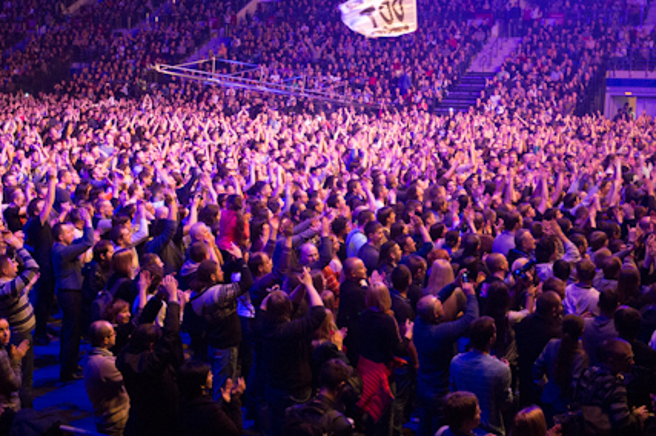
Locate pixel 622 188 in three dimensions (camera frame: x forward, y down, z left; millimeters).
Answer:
(12146, -446, -4397)

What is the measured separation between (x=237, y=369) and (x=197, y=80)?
23.1 meters

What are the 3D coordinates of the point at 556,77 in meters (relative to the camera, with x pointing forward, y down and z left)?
(25.68, -4.42, -7.21)

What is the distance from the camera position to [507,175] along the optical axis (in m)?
11.2

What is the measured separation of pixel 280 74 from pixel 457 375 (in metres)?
24.6

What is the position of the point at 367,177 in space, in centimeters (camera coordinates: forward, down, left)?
(1212, -60, -59)

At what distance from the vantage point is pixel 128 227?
26.1 feet

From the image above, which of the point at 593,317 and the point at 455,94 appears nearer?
the point at 593,317

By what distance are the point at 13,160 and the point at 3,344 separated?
9724 millimetres

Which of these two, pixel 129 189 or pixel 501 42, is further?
pixel 501 42

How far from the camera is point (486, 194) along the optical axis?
10.8 metres

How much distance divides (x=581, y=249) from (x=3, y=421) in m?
5.52

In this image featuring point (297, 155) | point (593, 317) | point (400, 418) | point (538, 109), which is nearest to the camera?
point (593, 317)

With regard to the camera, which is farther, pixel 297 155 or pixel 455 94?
pixel 455 94

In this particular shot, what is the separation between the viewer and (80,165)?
557 inches

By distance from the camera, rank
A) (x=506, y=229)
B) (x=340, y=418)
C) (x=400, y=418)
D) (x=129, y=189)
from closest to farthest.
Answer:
(x=340, y=418)
(x=400, y=418)
(x=506, y=229)
(x=129, y=189)

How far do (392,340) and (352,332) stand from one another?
2.11 ft

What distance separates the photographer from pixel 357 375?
18.3 ft

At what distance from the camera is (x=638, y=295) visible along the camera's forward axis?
639 centimetres

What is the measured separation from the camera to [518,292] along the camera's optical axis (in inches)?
259

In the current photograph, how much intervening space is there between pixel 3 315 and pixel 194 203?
4.09 m

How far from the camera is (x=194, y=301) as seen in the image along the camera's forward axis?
6.13m

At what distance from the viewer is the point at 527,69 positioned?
86.8ft
